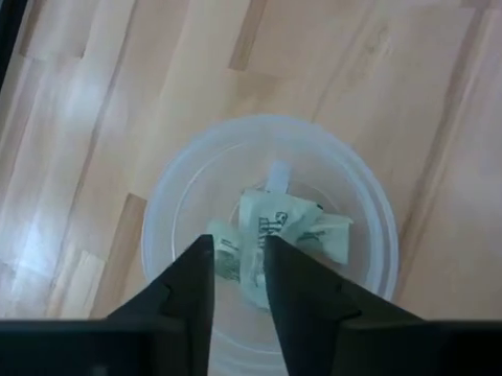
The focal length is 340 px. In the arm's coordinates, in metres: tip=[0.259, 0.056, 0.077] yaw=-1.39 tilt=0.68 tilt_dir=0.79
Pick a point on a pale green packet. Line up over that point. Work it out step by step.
Pale green packet: pixel (225, 234)
Where the gripper would land: (290, 252)
Offset right in the picture ~ -0.029 m
Offset up in the picture ~ 0.009 m
Picture right, in the arm's axes = (cos(yaw), sin(yaw)) = (cos(-1.39), sin(-1.39)) = (0.180, -0.984)
Picture up, in the arm's axes = (-sin(yaw), cos(yaw)) = (0.984, 0.180)
Move = offset right * picture right + offset up * picture up = -0.029 * (0.180, -0.984) + 0.009 * (0.984, 0.180) = (0.004, 0.030) m
Target = tip + move = (0.259, 0.056) + (0.004, 0.030) = (0.263, 0.086) m
Distance to move = sqrt(0.004**2 + 0.030**2) = 0.030 m
Lined up before moving (within 0.02 m)? 0.030 >= 0.02, so no
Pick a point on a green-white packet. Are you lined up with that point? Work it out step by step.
Green-white packet: pixel (279, 214)
Where the gripper would land: (290, 252)
Offset right in the picture ~ 0.000 m
Offset up in the picture ~ 0.018 m
Picture right, in the arm's axes = (cos(yaw), sin(yaw)) = (cos(-1.39), sin(-1.39)) = (0.180, -0.984)
Picture up, in the arm's axes = (-sin(yaw), cos(yaw)) = (0.984, 0.180)
Move = offset right * picture right + offset up * picture up = 0.000 * (0.180, -0.984) + 0.018 * (0.984, 0.180) = (0.018, 0.003) m
Target = tip + move = (0.259, 0.056) + (0.018, 0.003) = (0.277, 0.059) m
Distance to move = sqrt(0.018**2 + 0.003**2) = 0.018 m
Lined up (within 0.02 m)? 0.018 < 0.02, so yes
